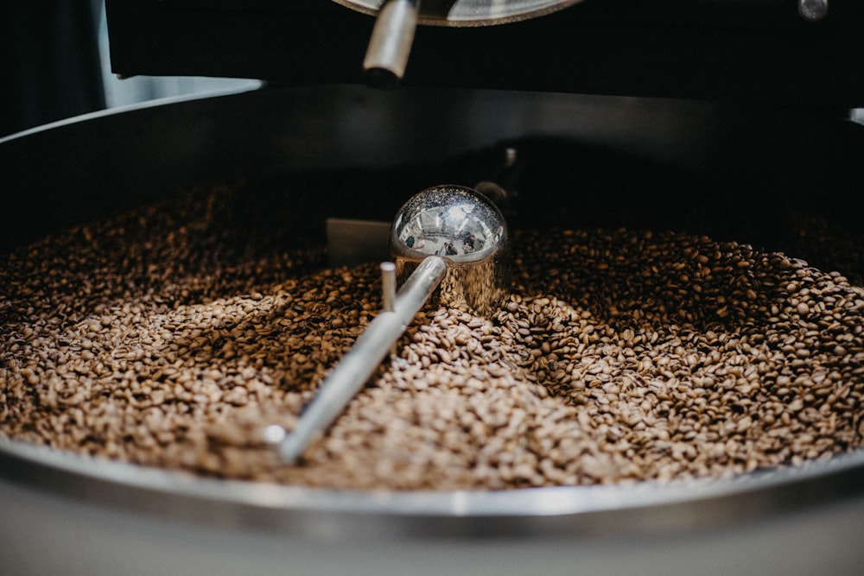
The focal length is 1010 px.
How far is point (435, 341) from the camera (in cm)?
84.9
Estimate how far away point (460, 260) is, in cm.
89.4
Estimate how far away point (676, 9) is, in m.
0.884
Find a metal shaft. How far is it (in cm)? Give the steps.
Position in the image: (364, 358)
Opposite edges: (282, 460), (441, 258)
Size in pixels = sqrt((441 - 282)**2 + (460 - 258)**2) = 257 px
Real size ~ 18.0 cm
Depth = focal length * real size / size in pixels = 1010 * 18.0 / 257 = 70.7 cm
